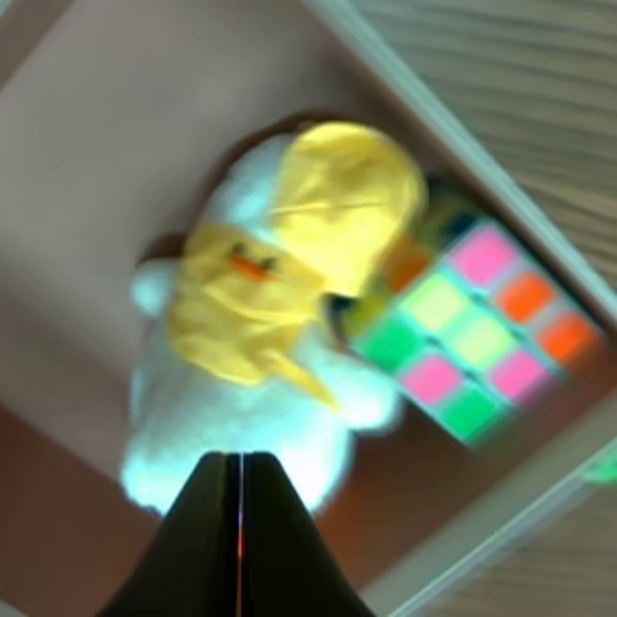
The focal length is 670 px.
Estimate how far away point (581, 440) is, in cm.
19.0
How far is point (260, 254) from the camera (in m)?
0.198
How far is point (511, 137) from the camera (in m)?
0.238
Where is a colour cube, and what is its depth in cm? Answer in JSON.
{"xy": [466, 321], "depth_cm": 19.8}
